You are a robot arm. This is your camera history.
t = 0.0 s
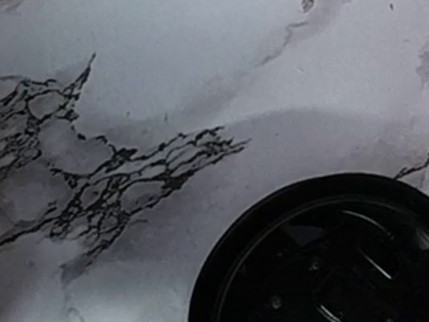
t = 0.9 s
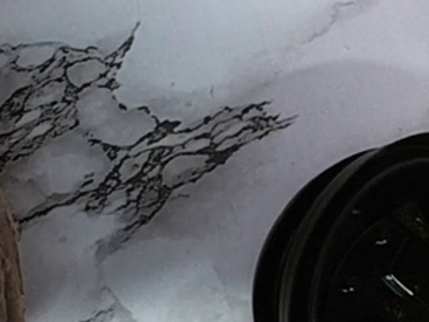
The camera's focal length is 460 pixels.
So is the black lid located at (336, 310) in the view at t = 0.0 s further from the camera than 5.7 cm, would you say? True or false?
true
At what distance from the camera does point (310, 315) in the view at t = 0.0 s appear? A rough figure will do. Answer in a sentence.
The distance from the camera to point (310, 315) in the view at t = 0.0 s is 13 cm.
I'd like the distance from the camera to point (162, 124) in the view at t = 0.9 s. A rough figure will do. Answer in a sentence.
Point (162, 124) in the view at t = 0.9 s is at a depth of 14 cm.
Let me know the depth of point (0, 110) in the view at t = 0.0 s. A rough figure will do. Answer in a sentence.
The estimated depth of point (0, 110) in the view at t = 0.0 s from the camera is 15 cm.
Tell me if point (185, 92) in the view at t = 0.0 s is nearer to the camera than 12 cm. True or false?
false
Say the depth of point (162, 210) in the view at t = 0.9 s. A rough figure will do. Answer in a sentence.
As far as I can tell, point (162, 210) in the view at t = 0.9 s is 14 cm from the camera.
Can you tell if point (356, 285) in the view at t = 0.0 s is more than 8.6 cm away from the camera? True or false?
true
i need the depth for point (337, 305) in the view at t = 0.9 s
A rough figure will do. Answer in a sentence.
The camera is separated from point (337, 305) in the view at t = 0.9 s by 12 cm.
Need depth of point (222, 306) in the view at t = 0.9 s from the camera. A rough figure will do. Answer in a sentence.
The picture puts point (222, 306) in the view at t = 0.9 s at a depth of 14 cm.
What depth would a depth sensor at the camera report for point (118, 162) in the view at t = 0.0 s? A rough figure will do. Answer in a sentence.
The estimated depth of point (118, 162) in the view at t = 0.0 s from the camera is 15 cm.
